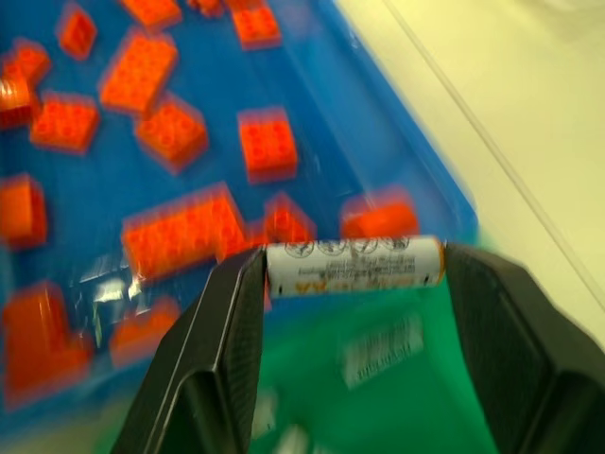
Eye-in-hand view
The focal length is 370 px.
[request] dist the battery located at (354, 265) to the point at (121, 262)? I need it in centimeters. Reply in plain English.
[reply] I'd say 14.9 centimetres.
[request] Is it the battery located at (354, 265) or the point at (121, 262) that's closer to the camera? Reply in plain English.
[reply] Should be the battery located at (354, 265).
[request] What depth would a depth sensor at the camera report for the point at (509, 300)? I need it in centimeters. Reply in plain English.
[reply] Depth: 6.8 centimetres.
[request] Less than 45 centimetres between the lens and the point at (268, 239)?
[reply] yes
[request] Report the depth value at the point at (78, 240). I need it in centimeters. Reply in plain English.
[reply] It's about 20.4 centimetres away.
